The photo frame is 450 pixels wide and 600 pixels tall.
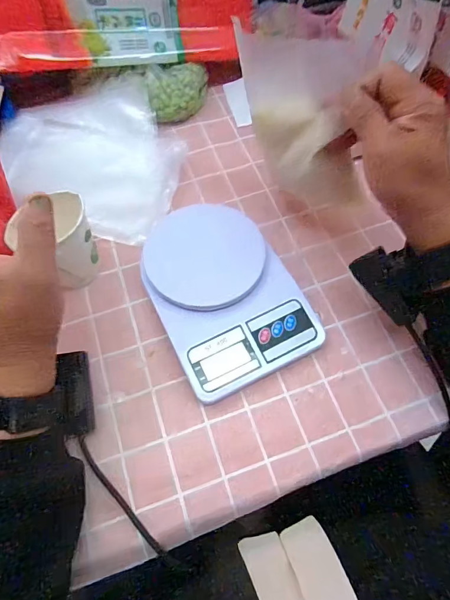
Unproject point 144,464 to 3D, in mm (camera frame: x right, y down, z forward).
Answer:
(-70, 144, 331)

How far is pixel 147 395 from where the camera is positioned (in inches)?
14.05

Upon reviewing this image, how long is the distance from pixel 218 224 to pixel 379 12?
28.3 cm

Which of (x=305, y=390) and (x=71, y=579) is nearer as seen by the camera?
(x=71, y=579)

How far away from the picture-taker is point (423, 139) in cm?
27.0

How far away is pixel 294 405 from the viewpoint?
0.353m

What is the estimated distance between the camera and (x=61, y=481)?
0.301m

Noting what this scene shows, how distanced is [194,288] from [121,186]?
0.548 ft

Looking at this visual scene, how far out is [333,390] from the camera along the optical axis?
35.8cm

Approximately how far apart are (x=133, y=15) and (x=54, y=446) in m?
0.502

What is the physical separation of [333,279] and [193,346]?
0.167 metres

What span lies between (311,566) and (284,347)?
17.1cm

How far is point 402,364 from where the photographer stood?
364 mm

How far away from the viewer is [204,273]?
0.384 meters

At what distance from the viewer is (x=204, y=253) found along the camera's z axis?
1.284ft

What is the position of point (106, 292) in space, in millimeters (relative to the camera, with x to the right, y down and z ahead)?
(-128, -9, 408)

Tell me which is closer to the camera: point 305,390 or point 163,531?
point 163,531

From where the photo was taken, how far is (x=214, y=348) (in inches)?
14.09

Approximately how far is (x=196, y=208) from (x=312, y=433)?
252 millimetres

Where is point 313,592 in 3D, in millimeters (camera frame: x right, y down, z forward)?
(52, 171, 222)

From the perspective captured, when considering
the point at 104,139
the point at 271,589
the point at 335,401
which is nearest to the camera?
the point at 271,589

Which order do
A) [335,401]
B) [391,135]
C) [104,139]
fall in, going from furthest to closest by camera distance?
[104,139] → [335,401] → [391,135]

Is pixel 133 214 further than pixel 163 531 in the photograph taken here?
Yes
